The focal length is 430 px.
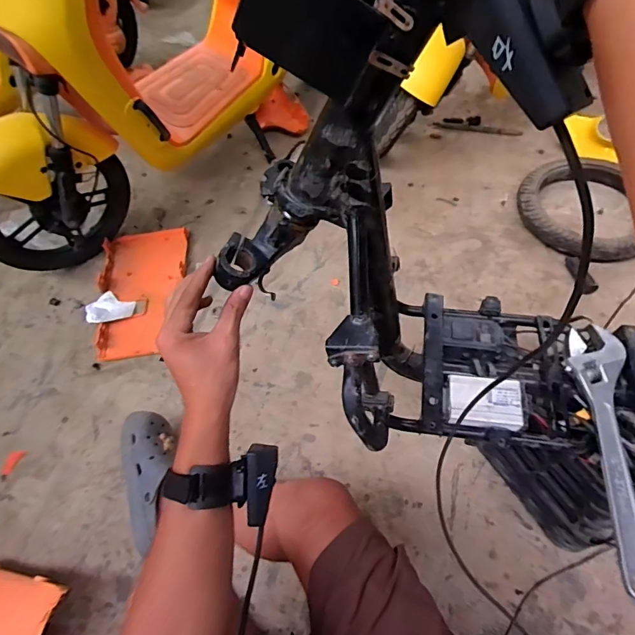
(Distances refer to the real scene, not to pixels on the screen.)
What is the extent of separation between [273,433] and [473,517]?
1.355ft

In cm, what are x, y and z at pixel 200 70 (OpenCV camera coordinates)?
(-34.6, -73.1, 127.6)

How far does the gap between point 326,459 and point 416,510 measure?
0.20 m

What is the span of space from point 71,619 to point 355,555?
576 millimetres

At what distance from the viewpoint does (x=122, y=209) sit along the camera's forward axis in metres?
1.14

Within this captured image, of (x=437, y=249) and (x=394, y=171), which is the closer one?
(x=437, y=249)

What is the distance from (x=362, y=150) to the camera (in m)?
0.35

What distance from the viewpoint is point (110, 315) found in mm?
1031

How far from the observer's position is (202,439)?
381 mm

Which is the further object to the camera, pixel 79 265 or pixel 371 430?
pixel 79 265

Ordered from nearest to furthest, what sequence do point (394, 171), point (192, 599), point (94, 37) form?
1. point (192, 599)
2. point (94, 37)
3. point (394, 171)

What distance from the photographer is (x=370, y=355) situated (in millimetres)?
410

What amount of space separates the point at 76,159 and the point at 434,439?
943 millimetres

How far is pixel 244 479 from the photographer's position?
40.0cm

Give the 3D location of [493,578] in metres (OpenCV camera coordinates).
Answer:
(0.304, 0.451, 0.742)

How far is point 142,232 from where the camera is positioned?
1155 mm

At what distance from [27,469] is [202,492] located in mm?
705

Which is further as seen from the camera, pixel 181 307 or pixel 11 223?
pixel 11 223

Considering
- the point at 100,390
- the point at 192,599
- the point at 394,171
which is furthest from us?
the point at 394,171

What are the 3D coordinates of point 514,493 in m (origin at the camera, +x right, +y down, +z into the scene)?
(0.371, 0.331, 0.809)

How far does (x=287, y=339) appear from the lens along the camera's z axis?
1048 millimetres

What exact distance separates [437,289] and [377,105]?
829mm

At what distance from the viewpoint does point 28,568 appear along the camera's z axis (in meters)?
0.77
